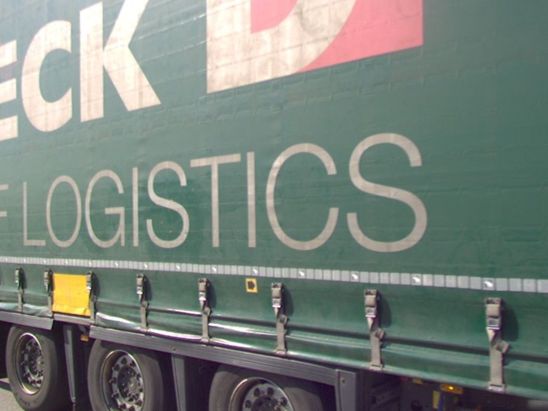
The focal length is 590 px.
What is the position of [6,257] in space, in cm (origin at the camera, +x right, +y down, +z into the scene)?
(-236, 45, 507)

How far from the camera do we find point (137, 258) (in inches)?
157

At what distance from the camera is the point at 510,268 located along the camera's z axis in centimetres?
240

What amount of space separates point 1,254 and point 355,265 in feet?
11.8

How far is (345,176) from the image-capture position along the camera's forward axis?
2.98 meters

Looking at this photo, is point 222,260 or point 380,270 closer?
point 380,270

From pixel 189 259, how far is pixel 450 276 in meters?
1.61

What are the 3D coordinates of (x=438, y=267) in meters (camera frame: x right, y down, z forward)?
(0.71, 0.27, 2.60)

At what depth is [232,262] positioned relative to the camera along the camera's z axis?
330 cm

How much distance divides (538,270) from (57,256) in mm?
3514

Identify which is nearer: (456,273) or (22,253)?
(456,273)

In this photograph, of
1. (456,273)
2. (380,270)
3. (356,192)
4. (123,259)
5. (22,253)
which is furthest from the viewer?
(22,253)

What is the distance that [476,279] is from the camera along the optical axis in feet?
8.19

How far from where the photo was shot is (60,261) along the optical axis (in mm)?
4477

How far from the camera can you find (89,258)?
14.0 feet

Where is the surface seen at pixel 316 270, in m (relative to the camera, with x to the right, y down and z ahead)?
(0.21, 0.32, 2.97)

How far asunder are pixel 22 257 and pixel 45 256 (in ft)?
1.22

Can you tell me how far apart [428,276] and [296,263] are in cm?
70

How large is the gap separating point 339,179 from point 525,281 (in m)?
0.99

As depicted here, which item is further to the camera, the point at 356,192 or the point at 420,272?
the point at 356,192

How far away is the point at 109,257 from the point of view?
419cm

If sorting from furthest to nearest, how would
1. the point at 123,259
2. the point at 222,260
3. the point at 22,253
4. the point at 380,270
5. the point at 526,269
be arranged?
1. the point at 22,253
2. the point at 123,259
3. the point at 222,260
4. the point at 380,270
5. the point at 526,269

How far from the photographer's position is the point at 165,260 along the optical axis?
3.69 meters
